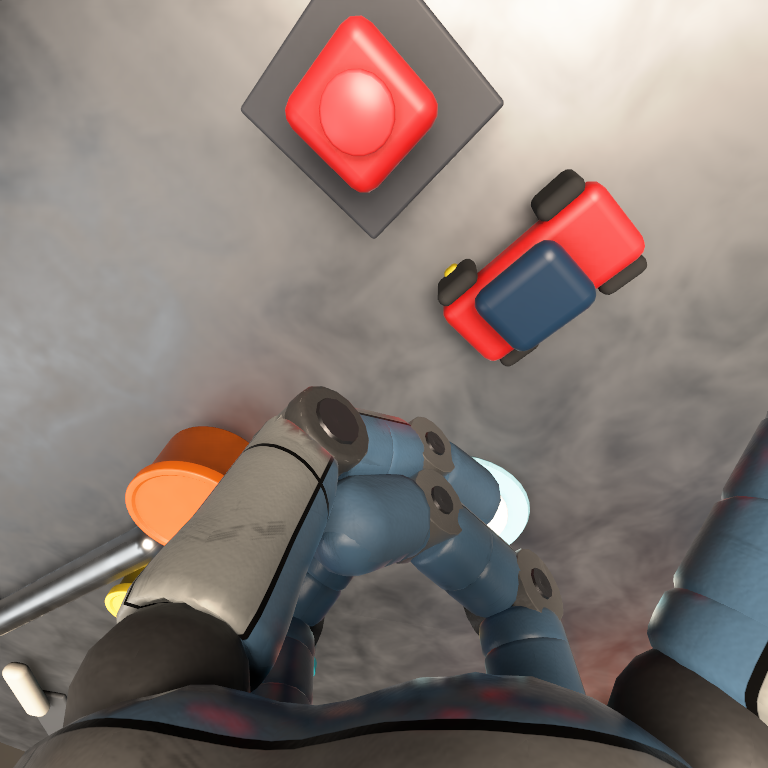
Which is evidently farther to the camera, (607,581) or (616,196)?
(607,581)

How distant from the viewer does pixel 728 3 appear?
20.3 cm

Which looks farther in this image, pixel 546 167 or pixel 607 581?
pixel 607 581

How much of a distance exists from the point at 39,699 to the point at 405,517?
2.802ft

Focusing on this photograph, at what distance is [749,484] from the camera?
0.046 metres

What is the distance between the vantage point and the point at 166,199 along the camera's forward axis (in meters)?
0.274

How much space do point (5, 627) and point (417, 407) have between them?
1.640 ft

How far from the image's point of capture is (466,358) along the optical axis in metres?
0.313

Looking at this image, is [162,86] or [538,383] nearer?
[162,86]

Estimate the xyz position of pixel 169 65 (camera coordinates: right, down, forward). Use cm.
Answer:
(-10.6, -15.7, 23.7)

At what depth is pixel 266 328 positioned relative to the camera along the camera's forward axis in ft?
1.035

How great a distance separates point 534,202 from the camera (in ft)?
0.800

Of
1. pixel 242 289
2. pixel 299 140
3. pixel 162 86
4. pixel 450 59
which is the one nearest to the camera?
pixel 450 59

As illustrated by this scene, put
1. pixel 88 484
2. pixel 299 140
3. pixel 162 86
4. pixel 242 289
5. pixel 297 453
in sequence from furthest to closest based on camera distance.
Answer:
pixel 88 484
pixel 242 289
pixel 162 86
pixel 299 140
pixel 297 453

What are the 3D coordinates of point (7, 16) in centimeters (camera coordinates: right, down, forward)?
(-18.2, -17.8, 23.2)

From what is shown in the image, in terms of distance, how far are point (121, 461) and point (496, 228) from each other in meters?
0.348

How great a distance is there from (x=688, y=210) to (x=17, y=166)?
0.368 meters

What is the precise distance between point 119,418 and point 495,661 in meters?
0.366

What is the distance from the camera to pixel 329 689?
1.961 feet

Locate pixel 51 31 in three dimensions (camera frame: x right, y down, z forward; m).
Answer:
(-0.162, -0.172, 0.234)

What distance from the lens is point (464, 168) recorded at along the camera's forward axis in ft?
0.818

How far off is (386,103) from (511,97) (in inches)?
3.67

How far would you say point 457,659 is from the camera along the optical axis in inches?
20.71
